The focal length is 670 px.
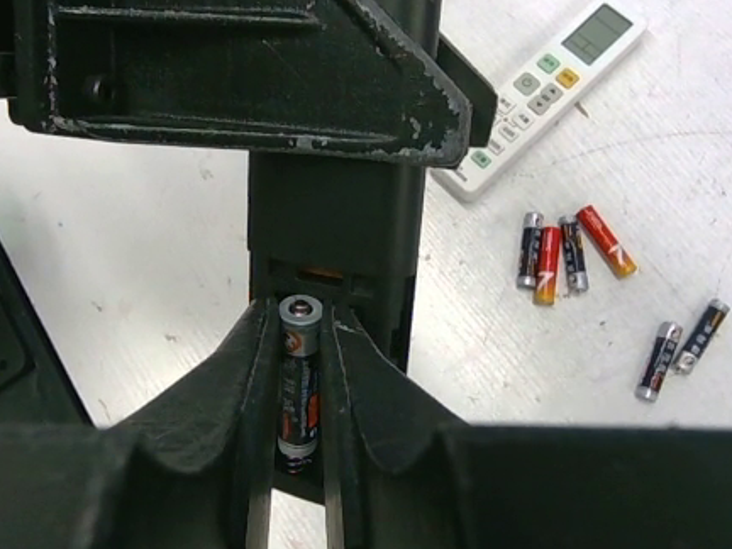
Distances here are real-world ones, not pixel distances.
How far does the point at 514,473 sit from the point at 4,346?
16.88 inches

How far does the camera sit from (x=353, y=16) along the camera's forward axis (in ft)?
0.385

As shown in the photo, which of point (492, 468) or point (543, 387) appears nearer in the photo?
point (492, 468)

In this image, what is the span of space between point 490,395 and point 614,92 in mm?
194

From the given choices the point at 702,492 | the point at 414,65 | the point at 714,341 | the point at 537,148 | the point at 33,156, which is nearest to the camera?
the point at 702,492

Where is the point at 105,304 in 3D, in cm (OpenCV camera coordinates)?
(-16.1, 1.8, 40.4)

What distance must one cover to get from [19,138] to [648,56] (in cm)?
40.9

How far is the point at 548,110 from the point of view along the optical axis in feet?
1.259

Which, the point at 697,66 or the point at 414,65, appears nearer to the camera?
the point at 414,65

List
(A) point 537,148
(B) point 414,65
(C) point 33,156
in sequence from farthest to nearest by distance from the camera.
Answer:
(C) point 33,156
(A) point 537,148
(B) point 414,65

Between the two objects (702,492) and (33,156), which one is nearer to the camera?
(702,492)

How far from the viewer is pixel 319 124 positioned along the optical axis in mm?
124

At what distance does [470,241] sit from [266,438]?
29.1 cm

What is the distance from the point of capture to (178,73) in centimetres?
12.9

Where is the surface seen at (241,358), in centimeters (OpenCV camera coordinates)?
(-2.0, 1.3, 10.7)

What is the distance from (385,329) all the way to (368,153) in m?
0.039

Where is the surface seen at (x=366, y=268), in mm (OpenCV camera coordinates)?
(0, -1, 139)

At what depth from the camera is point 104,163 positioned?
42.4 centimetres

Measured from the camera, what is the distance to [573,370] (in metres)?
0.371

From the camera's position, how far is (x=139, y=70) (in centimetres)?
13.1

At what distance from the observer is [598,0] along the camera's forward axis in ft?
1.311

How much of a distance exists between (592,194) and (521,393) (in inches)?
4.77

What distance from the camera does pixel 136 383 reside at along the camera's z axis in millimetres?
392
